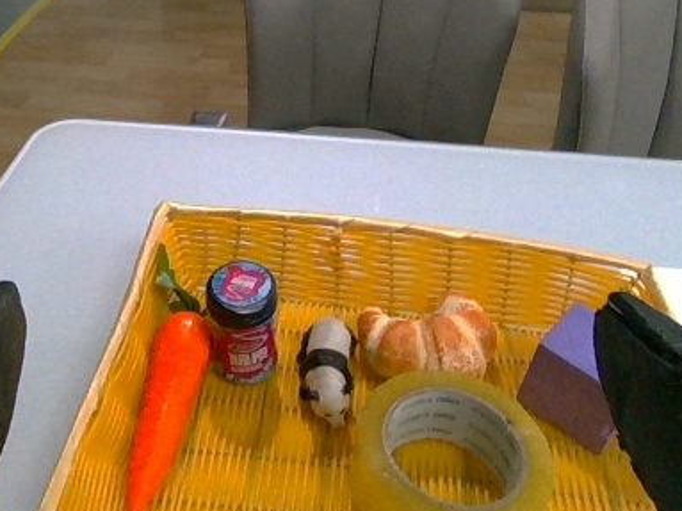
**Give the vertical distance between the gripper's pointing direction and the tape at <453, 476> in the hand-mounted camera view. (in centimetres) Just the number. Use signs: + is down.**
+32.4

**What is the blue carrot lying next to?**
The carrot is orange, beside a small jar.

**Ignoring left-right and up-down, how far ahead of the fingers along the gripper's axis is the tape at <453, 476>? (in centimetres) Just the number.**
20.9

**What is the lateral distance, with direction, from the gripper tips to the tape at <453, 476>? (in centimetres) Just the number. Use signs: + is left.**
-12.8

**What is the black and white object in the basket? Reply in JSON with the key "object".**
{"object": "toy panda"}

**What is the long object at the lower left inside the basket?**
A toy carrot

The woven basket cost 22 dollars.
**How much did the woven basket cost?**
The woven basket cost 22 dollars.

